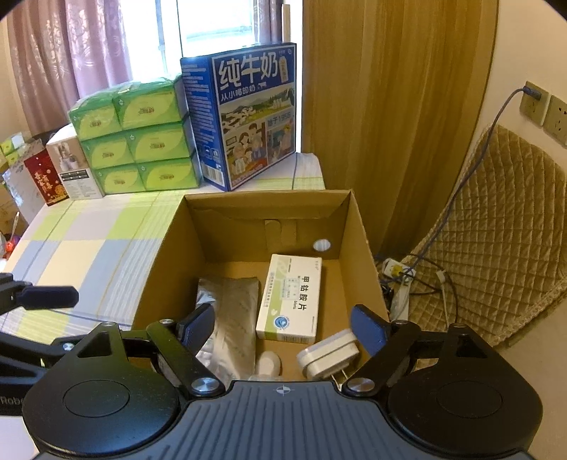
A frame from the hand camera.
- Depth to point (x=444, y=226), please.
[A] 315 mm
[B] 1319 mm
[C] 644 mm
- C
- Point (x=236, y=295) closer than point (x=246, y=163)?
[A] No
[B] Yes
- B
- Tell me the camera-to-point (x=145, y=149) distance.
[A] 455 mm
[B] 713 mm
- A
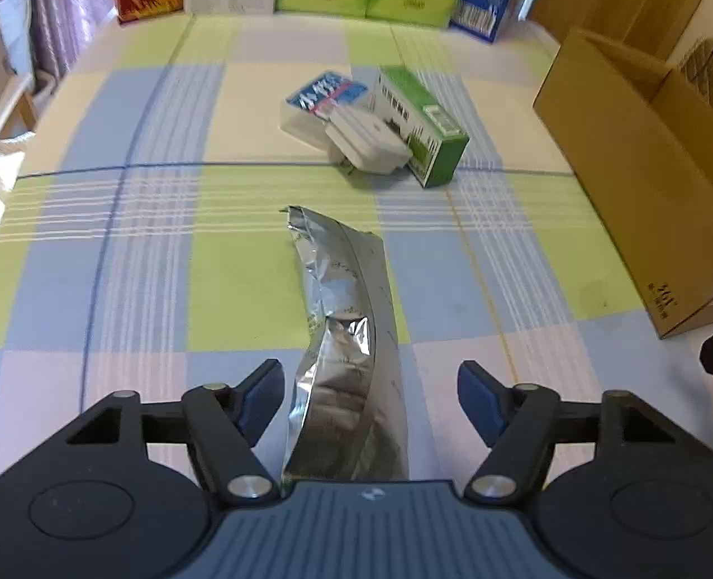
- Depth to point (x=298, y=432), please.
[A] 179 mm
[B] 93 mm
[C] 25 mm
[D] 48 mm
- A
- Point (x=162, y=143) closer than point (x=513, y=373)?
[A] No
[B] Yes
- A
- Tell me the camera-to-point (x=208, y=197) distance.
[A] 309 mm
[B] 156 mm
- A
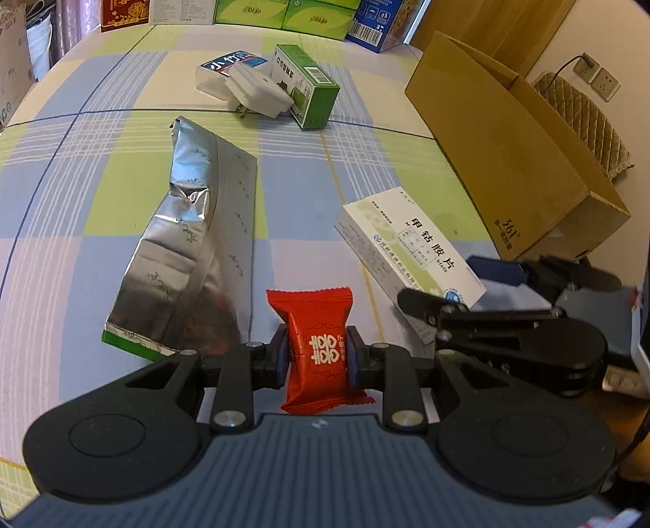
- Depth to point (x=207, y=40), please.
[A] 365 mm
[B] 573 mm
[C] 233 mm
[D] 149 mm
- A
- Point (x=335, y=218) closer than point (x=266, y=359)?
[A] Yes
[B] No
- B
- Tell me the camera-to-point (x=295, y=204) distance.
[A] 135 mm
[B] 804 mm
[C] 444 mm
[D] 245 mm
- D
